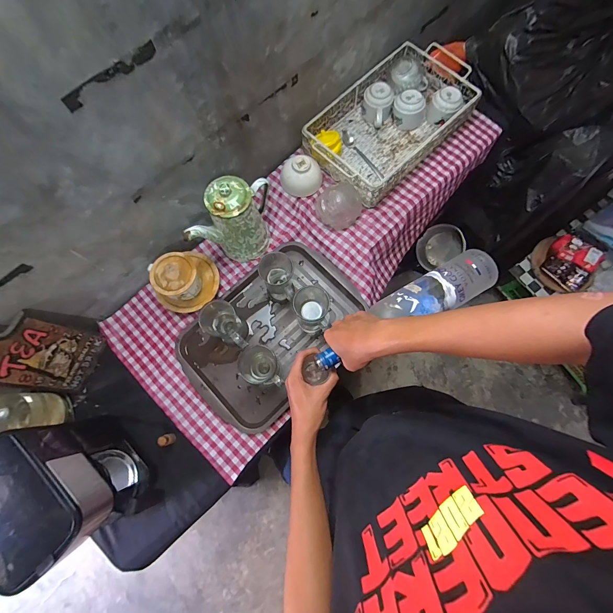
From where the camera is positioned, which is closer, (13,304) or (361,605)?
(361,605)

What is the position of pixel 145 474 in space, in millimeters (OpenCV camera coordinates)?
(-338, 353, 647)

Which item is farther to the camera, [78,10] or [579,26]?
[579,26]

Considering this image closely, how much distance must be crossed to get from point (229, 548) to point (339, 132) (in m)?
1.59

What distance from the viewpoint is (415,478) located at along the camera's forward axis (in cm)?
29.5

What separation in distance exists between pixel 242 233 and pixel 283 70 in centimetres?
34.5

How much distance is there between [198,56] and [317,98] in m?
0.37

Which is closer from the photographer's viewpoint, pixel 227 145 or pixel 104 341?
pixel 227 145

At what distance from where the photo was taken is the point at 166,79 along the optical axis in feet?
1.60

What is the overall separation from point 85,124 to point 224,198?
0.783 feet

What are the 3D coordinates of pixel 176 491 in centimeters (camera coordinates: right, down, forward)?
(-27.7, 39.4, 65.6)

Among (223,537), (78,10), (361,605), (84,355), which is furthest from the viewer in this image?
(223,537)

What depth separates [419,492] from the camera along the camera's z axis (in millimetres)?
280

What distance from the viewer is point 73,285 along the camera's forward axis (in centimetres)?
64.2

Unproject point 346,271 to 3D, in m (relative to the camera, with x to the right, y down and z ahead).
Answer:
(0.101, -0.089, 0.778)

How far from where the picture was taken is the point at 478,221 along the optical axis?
1210 mm

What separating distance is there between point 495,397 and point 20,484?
165.8cm

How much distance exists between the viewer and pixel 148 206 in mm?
631

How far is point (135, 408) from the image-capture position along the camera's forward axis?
71.4cm

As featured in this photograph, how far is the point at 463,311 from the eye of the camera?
0.34 metres

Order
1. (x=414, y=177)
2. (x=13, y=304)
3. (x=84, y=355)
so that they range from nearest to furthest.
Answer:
(x=13, y=304), (x=84, y=355), (x=414, y=177)

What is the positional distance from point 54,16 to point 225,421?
69.5cm

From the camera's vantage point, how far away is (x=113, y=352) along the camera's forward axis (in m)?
0.75
